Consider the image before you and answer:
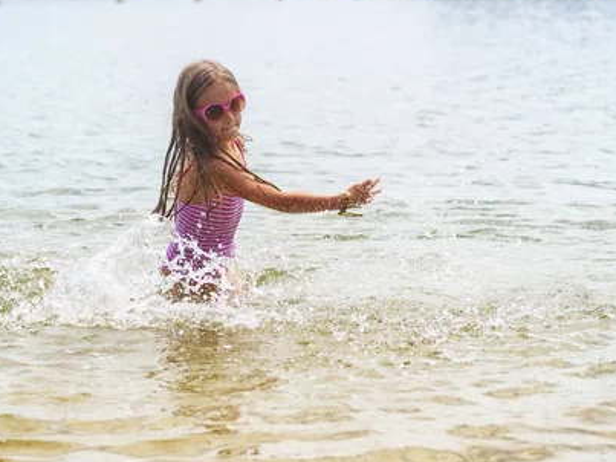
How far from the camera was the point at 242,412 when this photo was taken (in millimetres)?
4788

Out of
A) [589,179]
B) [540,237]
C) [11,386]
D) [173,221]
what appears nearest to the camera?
[11,386]

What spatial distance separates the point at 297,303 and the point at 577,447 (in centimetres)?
250

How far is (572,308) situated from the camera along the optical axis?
626 centimetres

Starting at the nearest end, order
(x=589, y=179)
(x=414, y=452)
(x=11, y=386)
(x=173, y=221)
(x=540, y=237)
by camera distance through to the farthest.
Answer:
(x=414, y=452), (x=11, y=386), (x=173, y=221), (x=540, y=237), (x=589, y=179)

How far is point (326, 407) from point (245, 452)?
560mm

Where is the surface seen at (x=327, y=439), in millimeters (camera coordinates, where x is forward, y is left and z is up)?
(4446, -73, -773)

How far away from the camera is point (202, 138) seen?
5.91 meters

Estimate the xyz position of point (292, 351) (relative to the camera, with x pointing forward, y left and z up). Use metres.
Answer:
(5.65, 0.07, -0.57)

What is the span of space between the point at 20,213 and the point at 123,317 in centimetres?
340

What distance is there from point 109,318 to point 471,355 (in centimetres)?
194

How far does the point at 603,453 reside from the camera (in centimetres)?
428

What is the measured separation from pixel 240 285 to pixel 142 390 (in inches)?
61.6

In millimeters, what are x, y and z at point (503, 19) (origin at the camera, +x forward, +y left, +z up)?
(33203, -5368, 5814)

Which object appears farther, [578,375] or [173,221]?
[173,221]

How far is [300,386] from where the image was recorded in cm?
510

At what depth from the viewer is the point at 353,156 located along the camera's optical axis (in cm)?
1197

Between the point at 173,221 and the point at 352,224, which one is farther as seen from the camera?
the point at 352,224

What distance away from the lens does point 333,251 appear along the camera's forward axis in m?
8.02

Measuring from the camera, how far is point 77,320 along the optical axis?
6.22 metres

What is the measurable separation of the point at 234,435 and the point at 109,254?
329cm

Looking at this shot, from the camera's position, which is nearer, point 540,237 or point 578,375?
point 578,375

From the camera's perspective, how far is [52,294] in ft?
22.2
